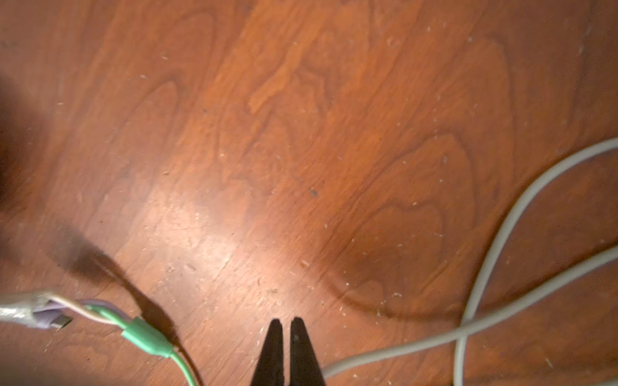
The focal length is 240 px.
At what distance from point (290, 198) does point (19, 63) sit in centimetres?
18.2

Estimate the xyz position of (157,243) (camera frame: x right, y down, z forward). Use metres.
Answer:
(-0.091, 0.028, 0.137)

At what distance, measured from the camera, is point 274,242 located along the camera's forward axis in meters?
0.13

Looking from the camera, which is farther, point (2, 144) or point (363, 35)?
point (2, 144)

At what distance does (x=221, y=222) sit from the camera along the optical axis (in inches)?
5.20

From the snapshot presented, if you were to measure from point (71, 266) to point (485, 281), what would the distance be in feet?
0.78

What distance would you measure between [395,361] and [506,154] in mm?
110

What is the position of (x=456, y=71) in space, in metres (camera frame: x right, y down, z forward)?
(0.065, -0.051, 0.115)

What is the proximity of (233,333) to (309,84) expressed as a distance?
136 mm

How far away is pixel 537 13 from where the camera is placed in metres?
0.11

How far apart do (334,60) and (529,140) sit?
9.2 centimetres

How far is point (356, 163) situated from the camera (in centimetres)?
12.3

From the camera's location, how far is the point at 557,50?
11.2 centimetres

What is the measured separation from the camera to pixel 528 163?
0.386 ft

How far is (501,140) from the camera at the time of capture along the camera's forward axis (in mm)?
117

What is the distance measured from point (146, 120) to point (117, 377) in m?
0.16

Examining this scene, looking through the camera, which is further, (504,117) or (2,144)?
(2,144)

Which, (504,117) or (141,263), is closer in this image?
(504,117)

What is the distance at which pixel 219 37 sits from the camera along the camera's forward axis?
12.1 cm

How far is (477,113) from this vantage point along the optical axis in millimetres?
117

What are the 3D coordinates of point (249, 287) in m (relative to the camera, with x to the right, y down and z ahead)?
(-0.034, 0.050, 0.135)
